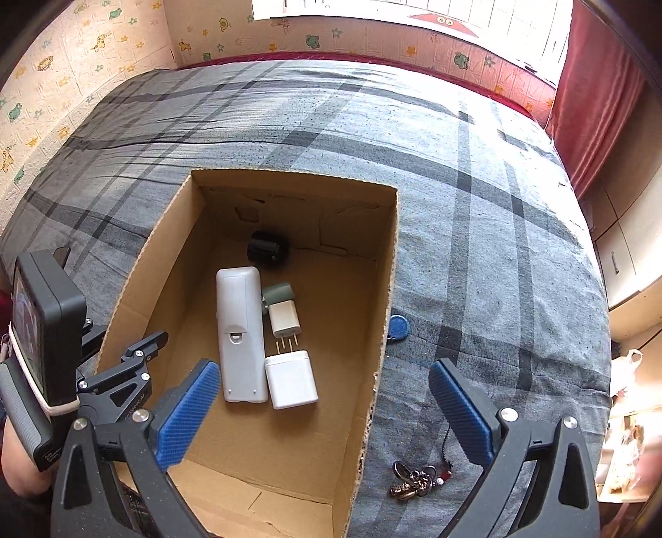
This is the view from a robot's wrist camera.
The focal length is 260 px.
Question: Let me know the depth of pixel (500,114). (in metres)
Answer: about 0.501 meters

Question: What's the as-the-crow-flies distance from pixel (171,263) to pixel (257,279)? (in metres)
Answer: about 0.090 meters

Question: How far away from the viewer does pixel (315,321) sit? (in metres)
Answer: about 0.268 meters

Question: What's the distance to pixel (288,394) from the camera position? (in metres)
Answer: about 0.211 meters

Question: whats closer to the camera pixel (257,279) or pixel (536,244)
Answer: pixel (257,279)

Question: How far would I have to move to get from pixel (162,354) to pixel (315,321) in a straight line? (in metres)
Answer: about 0.176 meters

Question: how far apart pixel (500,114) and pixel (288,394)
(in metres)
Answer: about 0.885 meters

